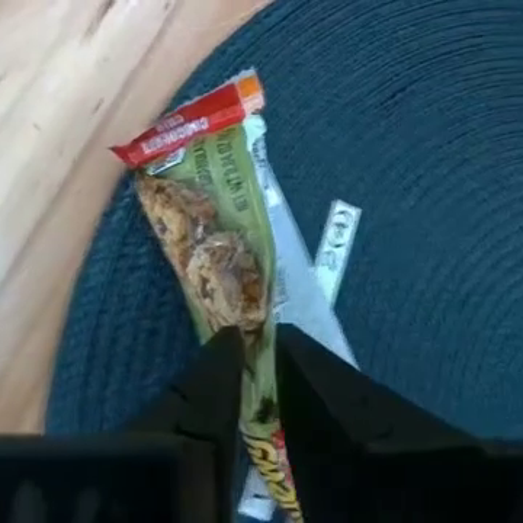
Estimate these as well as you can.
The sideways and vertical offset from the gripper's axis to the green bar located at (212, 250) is 1.1 centimetres left and 1.9 centimetres up.
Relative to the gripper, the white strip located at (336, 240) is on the right.
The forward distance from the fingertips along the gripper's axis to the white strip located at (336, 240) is 4.5 centimetres.
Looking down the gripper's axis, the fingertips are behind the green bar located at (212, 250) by 1.5 centimetres.
